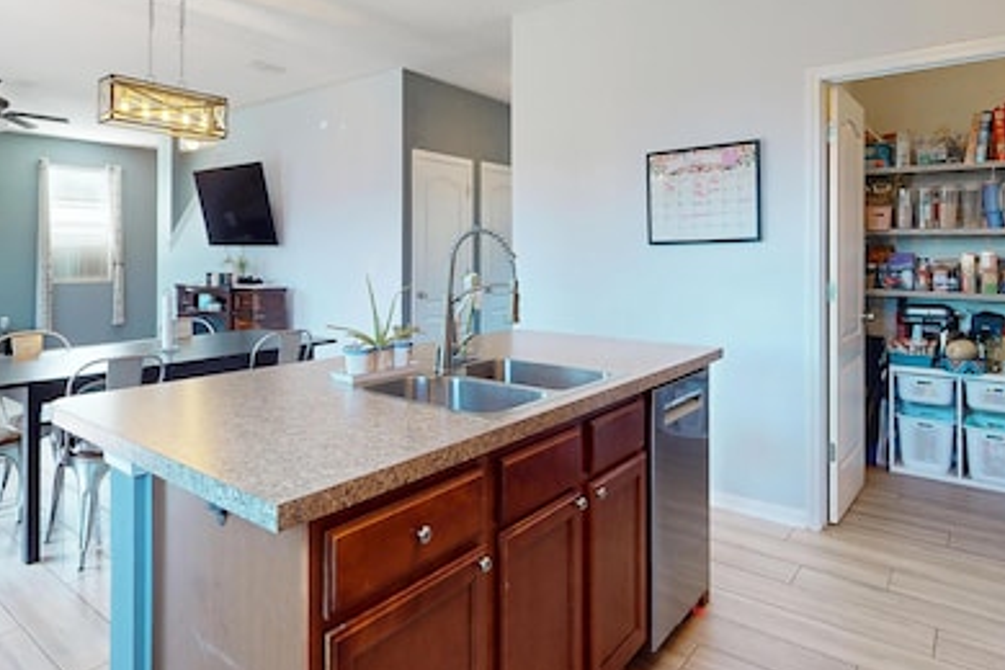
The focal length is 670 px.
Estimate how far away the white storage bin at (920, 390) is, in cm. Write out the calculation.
Endpoints: (894, 385), (955, 389)
Real span ≈ 33.4 cm
Span in the image = √((955 − 894)² + (389 − 385)²) = 61 px
Depth = focal length × real span / span in the image = 670 × 33.4 / 61 = 366.9 cm
